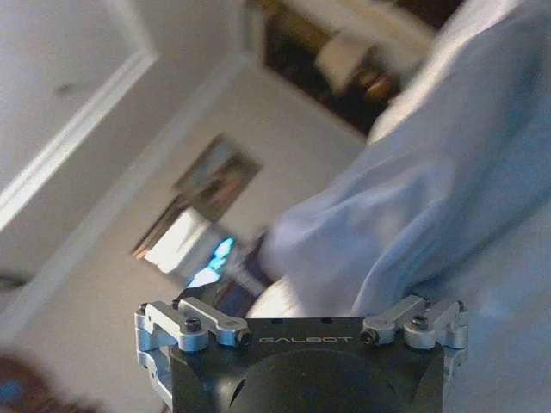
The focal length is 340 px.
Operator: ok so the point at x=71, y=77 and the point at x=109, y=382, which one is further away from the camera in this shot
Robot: the point at x=109, y=382
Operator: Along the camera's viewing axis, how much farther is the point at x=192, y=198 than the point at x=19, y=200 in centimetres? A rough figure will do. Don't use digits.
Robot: one hundred eleven centimetres
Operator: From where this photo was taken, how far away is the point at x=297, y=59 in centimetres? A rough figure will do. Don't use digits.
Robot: three hundred ninety centimetres
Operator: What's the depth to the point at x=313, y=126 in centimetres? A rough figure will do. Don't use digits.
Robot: three hundred ninety-seven centimetres
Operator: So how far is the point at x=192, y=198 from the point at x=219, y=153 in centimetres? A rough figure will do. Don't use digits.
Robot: sixty centimetres
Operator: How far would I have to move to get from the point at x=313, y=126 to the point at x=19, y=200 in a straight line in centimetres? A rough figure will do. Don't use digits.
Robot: two hundred ninety-three centimetres
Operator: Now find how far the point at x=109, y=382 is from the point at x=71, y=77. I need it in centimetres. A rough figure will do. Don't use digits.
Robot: two hundred eighty-six centimetres
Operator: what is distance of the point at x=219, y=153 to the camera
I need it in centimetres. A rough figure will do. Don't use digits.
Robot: three hundred eighty-five centimetres
